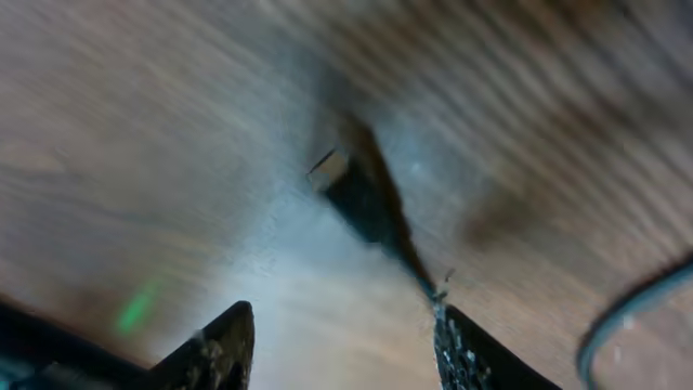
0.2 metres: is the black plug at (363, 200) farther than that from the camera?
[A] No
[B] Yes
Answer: A
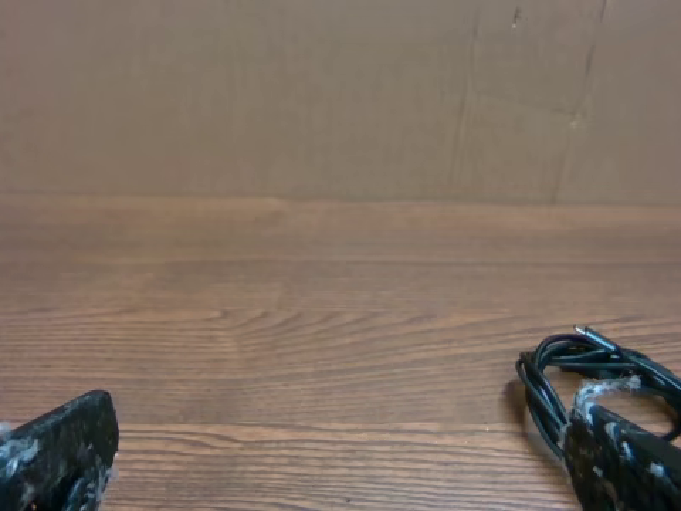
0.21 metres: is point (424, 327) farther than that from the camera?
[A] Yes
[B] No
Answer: A
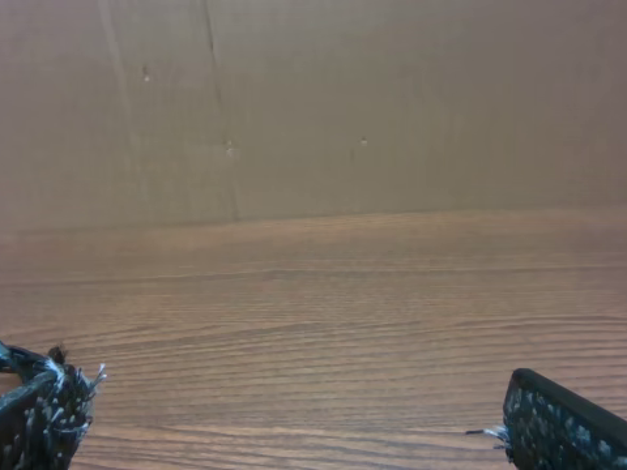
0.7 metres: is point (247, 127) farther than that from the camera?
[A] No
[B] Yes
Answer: A
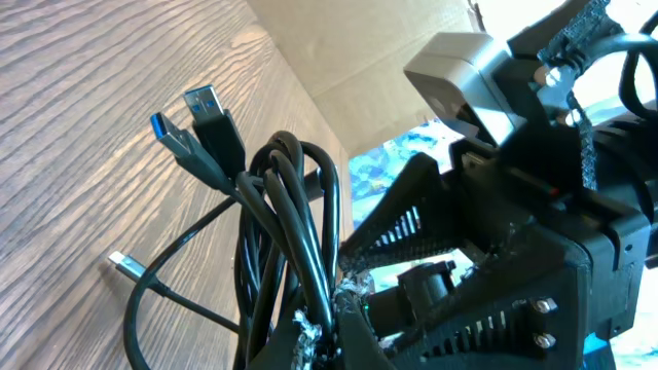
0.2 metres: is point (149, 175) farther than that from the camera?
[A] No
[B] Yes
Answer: B
